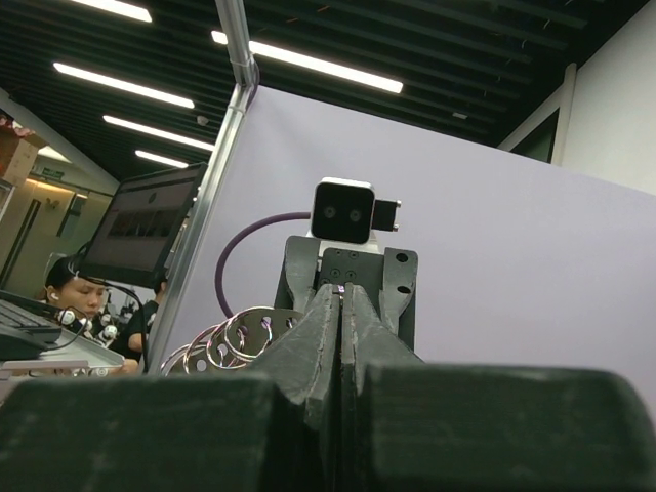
Report the depth value at the spot at <381, 88>.
Answer:
around 2.84 m
I'd like the distance from the camera to the spot at <64, 183>.
Answer:
around 4.85 m
Tell me the distance from the camera to the spot at <415, 248>.
Answer:
around 0.82 m
Could you estimate how far the spot at <137, 72> is from the camera?
Answer:
around 3.73 m
